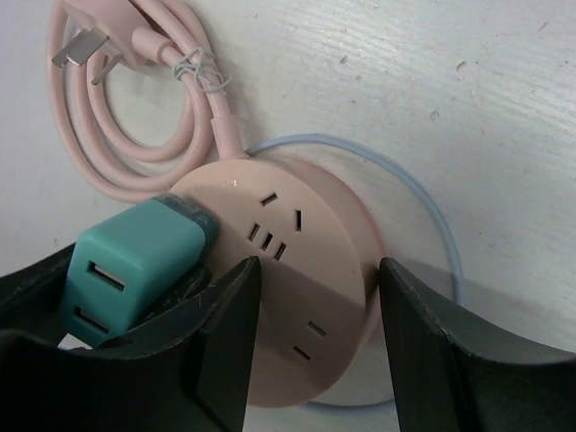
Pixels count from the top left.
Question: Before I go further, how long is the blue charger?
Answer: That's around 0.055 m.

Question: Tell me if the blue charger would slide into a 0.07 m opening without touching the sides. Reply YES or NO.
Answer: YES

